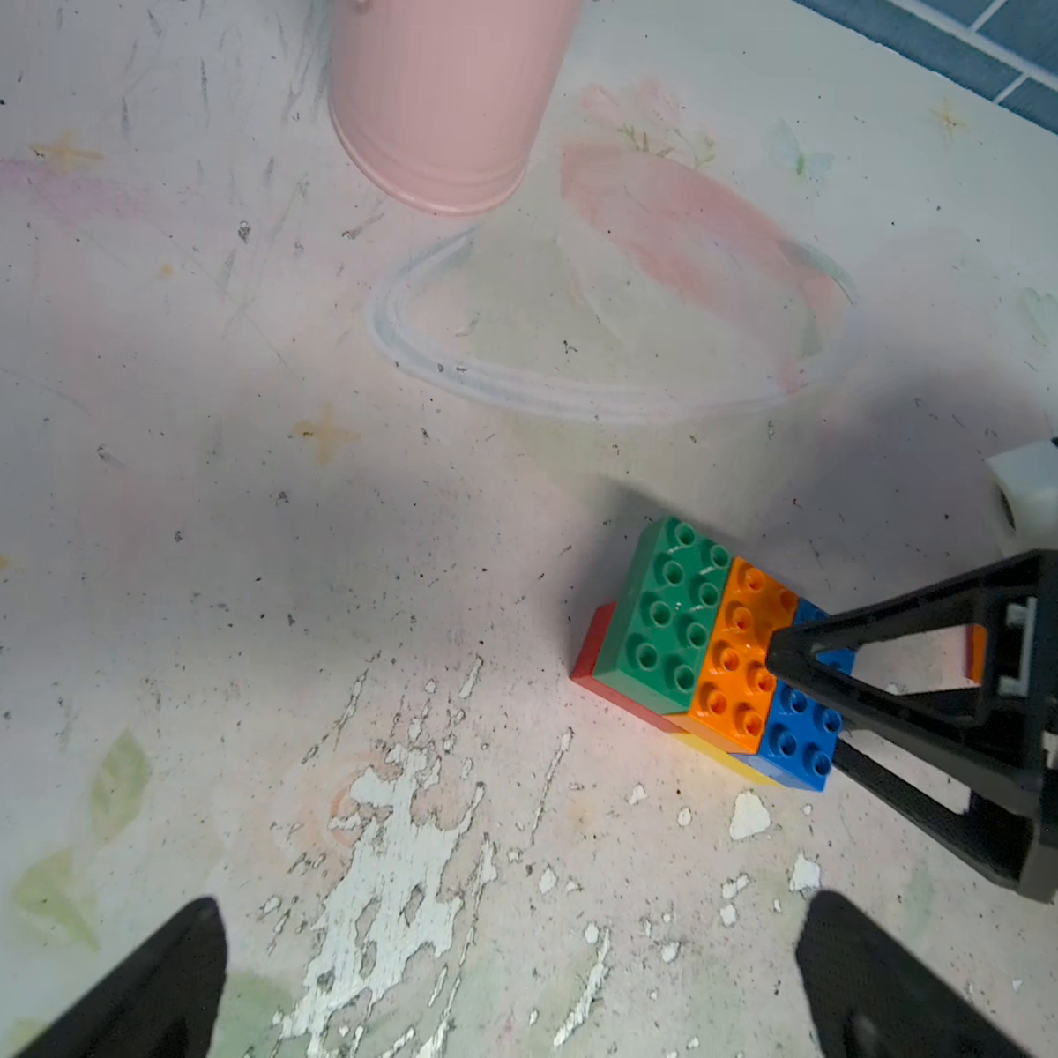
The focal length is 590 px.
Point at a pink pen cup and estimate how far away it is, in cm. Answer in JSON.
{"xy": [441, 68], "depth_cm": 21.2}
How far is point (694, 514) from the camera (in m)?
0.277
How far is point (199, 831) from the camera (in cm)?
19.7
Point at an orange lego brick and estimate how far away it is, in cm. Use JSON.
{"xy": [758, 607], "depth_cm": 21.6}
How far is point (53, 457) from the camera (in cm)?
20.7
